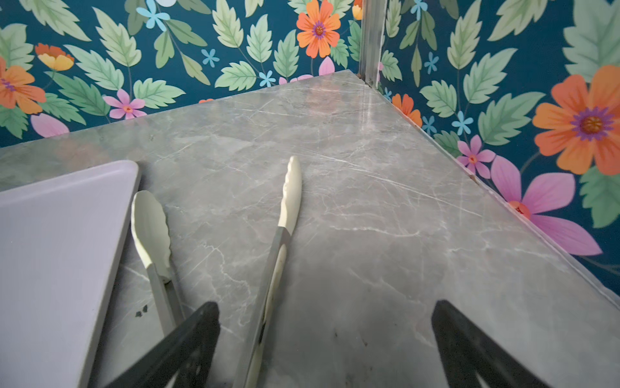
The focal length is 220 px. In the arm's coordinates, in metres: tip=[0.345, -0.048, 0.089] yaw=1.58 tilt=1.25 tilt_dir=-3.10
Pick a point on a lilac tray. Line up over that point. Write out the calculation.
Lilac tray: pixel (78, 259)
Going straight down, the gripper lands at: (332, 351)
Gap right in the picture: about -0.238 m
Gap up in the picture: about 0.071 m
Picture right, in the arm's axes = (cos(yaw), sin(yaw)) = (cos(1.58), sin(1.58)) = (-0.009, 1.000)
Picture up, in the arm's axes = (-sin(yaw), cos(yaw)) = (-1.000, -0.009)
Move = gap right * picture right + gap up * picture up = -0.238 * (-0.009, 1.000) + 0.071 * (-1.000, -0.009) = (-0.069, -0.239) m
Target = tip + move = (0.345, -0.048) + (-0.069, -0.239) = (0.276, -0.287) m
Length of the move = sqrt((-0.069)^2 + (-0.239)^2) = 0.249 m
Lined up before moving (within 0.02 m)? 0.249 >= 0.02, so no
